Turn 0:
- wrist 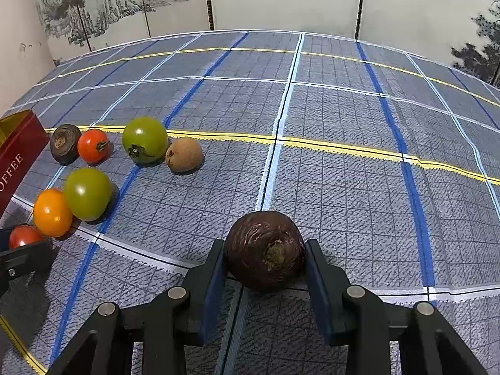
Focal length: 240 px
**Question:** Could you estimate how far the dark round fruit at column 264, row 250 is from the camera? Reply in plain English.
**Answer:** Somewhere near 10.2 cm.

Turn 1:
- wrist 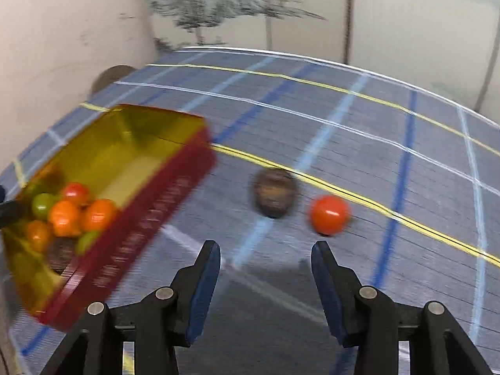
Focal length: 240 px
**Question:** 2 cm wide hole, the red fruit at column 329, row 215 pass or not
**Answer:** No

